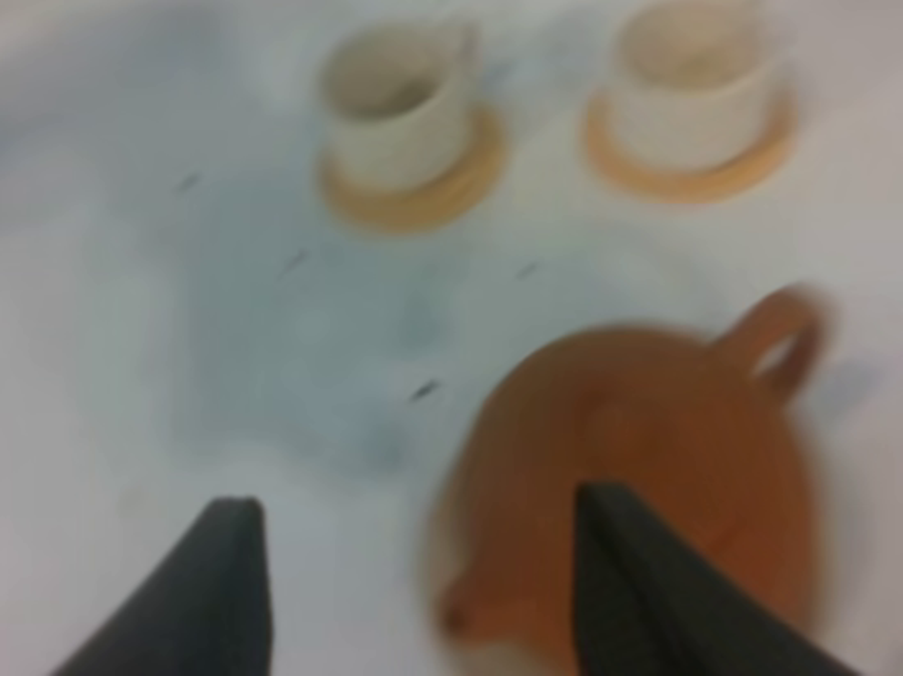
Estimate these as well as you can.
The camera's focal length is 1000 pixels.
> What is the forward (approach-axis) distance from the jaw tips to the orange coaster seen at (688, 186) (cm)? Just the number.
23.1
> What's the sideways correction so the jaws line up with the orange coaster seen at (688, 186) (cm)? Just the number. Use signs: + is left.
-11.1
